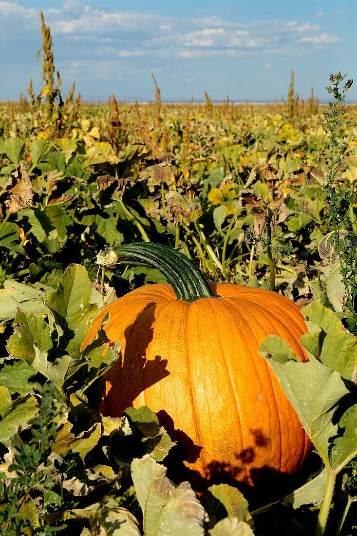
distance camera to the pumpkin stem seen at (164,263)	116 centimetres
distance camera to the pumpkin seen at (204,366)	100 centimetres
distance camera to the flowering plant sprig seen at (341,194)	101 centimetres
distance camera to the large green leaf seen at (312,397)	82 centimetres
